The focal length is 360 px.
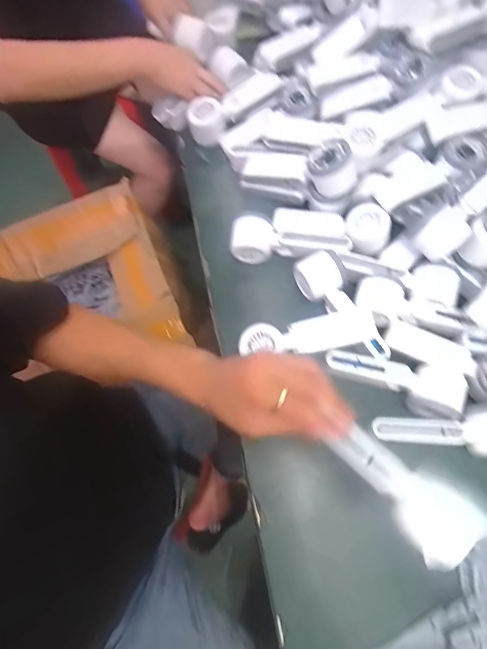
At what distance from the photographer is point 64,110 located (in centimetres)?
87.9

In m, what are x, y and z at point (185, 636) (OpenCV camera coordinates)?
(-0.088, 0.472, 0.547)

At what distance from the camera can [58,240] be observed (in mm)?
907

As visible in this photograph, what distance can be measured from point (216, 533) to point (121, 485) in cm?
49.5

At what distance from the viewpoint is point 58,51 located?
19.71 inches

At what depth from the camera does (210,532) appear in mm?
962

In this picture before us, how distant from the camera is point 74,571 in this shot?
0.543 meters

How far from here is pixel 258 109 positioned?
591 millimetres

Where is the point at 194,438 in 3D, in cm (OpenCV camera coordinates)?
(-8.5, 19.5, 61.7)

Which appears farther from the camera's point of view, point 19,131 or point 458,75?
point 19,131

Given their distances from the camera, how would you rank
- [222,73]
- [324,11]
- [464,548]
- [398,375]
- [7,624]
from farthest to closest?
[222,73]
[324,11]
[7,624]
[398,375]
[464,548]

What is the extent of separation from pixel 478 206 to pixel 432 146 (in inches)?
5.57

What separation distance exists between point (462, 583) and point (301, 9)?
822 mm

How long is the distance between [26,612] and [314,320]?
1.879ft

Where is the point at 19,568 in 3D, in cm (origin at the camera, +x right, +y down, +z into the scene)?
(-32.7, 35.6, 52.6)

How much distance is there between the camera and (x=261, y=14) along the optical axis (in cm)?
66.2

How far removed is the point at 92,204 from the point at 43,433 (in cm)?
55.7

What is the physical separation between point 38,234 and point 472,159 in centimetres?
91.5

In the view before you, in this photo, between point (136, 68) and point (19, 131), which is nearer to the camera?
point (136, 68)

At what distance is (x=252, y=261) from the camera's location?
20.93 inches

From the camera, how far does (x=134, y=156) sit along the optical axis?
2.736ft

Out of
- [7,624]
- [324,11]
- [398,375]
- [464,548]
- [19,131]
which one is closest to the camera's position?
[464,548]

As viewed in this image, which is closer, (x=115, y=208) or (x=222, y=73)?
(x=222, y=73)
